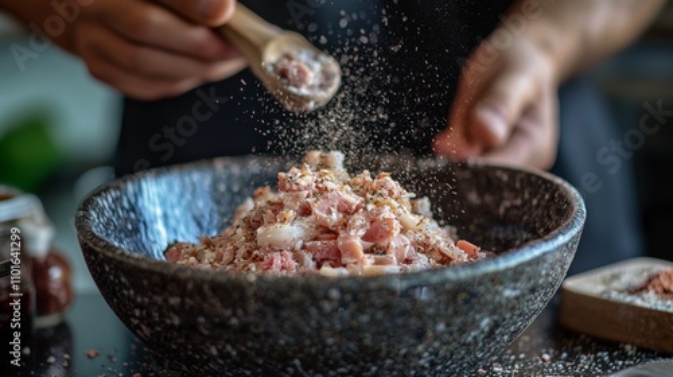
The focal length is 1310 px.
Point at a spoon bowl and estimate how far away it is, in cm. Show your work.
Position in the image: (284, 61)
Edges: (230, 19), (330, 98)
Size in the image = sqrt((330 - 230)**2 + (98 - 19)**2) = 127 px
Actual size ~ 8.2 cm
Depth = focal length * actual size / size in the image = 1310 * 8.2 / 127 = 84.6 cm
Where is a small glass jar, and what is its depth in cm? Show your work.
Position in the image: (47, 272)
Edges: (37, 220), (57, 323)
Size in the image = sqrt((57 - 37)**2 + (323 - 220)**2) = 105 px
Actual size ~ 6.9 cm
Depth = focal length * actual size / size in the image = 1310 * 6.9 / 105 = 86.1 cm
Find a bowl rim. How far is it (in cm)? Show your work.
Position in the image: (272, 280)
Edges: (78, 232), (579, 232)
Size in the image = 579 - 78 = 501 px
Actual size ~ 25.4 cm
Depth = focal length * actual size / size in the image = 1310 * 25.4 / 501 = 66.4 cm
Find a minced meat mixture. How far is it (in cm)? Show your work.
Position in the image: (330, 228)
Edges: (166, 252), (483, 252)
Size in the image = 483 - 166 = 317 px
Actual size ~ 17.6 cm
Depth = focal length * actual size / size in the image = 1310 * 17.6 / 317 = 72.7 cm
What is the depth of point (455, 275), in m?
0.634
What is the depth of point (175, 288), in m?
0.641
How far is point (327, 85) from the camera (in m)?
0.838
